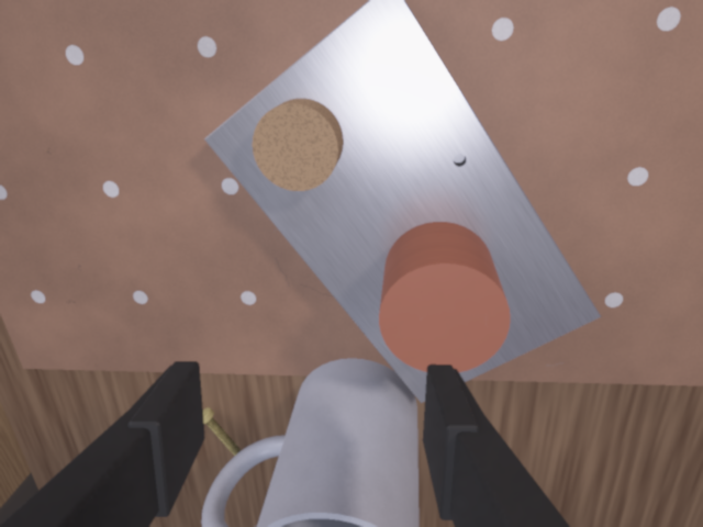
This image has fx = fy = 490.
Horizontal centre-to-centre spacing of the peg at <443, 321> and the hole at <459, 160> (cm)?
approximately 4.8 centimetres
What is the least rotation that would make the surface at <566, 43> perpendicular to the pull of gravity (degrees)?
approximately 0 deg
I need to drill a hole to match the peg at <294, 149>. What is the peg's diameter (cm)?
approximately 3.2 centimetres
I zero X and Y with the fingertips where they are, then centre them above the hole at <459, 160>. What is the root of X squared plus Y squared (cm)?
approximately 6.9 centimetres
